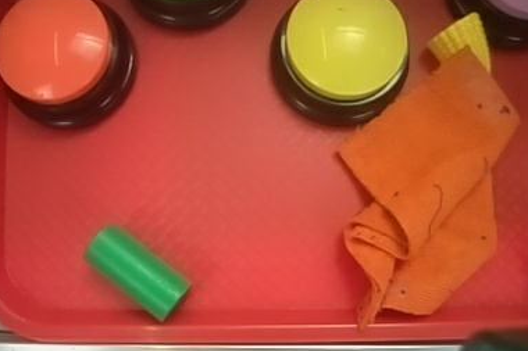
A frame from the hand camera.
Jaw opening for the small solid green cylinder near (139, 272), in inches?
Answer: 1.1 in.
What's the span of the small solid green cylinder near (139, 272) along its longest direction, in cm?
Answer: 6.1 cm.
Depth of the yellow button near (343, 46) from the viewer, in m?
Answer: 0.251 m.
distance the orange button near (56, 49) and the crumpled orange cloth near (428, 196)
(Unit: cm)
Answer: 22.6 cm.
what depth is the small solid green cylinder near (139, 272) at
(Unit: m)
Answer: 0.257 m.
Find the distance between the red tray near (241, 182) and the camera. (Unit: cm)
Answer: 28.6 cm.
